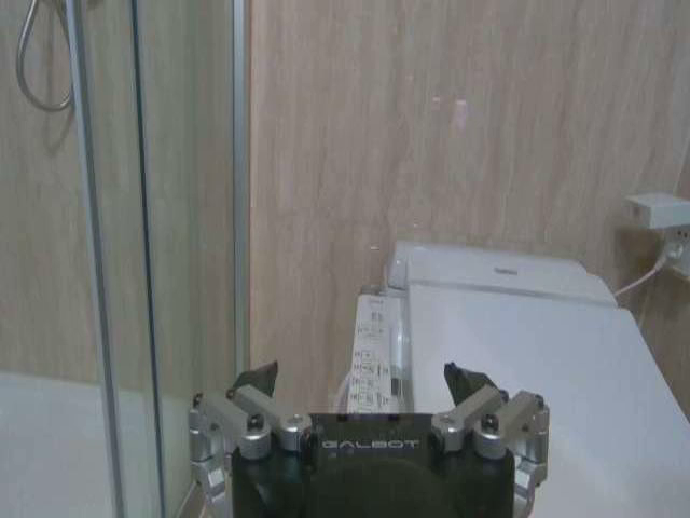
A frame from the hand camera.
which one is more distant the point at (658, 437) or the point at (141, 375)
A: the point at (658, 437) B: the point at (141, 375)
B
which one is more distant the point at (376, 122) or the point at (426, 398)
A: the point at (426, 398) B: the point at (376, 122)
B
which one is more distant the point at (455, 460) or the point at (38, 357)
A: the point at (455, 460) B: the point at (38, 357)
B
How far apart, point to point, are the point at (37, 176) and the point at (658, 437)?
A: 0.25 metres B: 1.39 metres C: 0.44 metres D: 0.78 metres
B
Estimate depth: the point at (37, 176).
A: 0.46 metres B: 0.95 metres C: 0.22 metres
B
